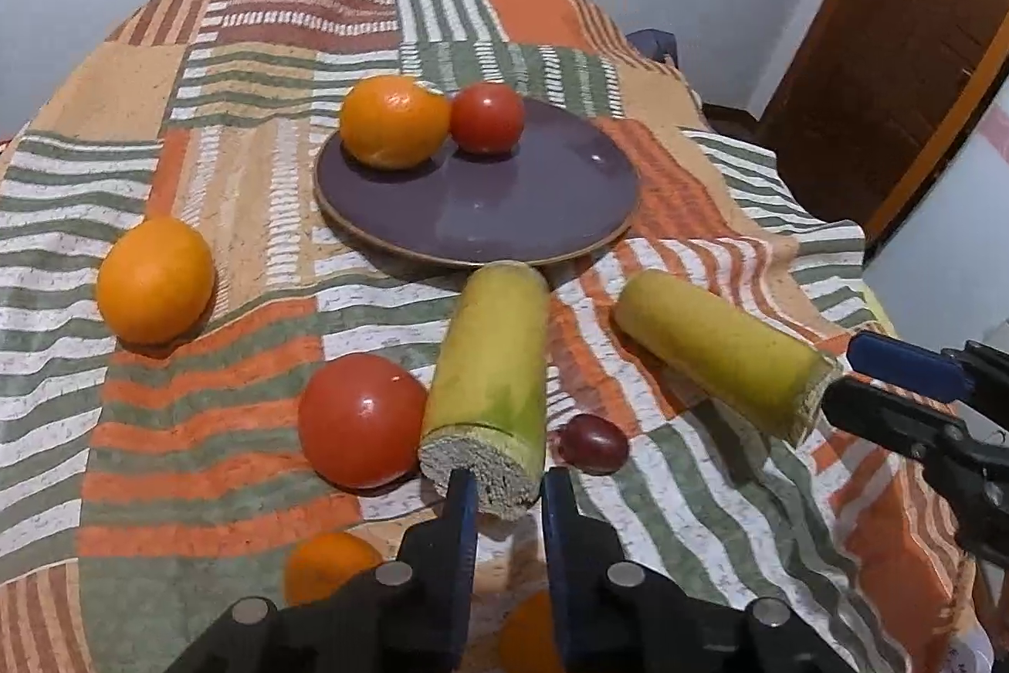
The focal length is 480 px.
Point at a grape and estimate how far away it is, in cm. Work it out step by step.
Pixel: (594, 444)
Edges: (583, 471), (603, 417)
Apparent size = sqrt((603 - 583)^2 + (471 - 417)^2) = 58 px
Physical size ≈ 2.2 cm
Depth = focal length * physical size / apparent size = 480 * 2.2 / 58 = 18.2 cm
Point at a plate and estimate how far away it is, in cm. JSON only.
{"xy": [551, 228], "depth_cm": 25.2}
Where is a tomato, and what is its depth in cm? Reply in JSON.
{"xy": [487, 117], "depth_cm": 26.3}
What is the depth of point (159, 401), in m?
0.167
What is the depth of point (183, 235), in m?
0.179
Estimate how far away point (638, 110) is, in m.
0.438
